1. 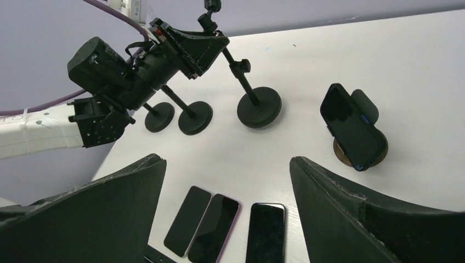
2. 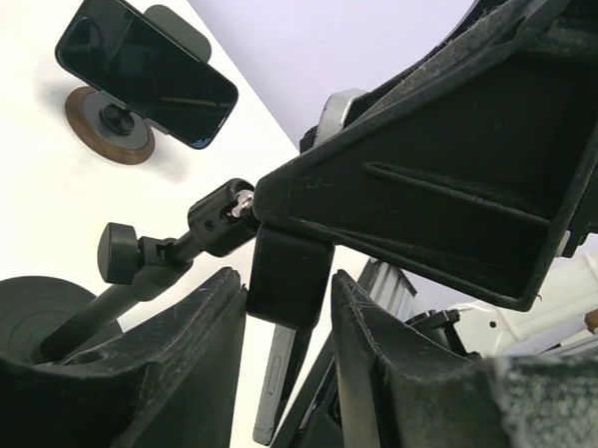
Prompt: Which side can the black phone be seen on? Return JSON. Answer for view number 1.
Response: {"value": "right"}

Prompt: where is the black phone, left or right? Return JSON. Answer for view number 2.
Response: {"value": "left"}

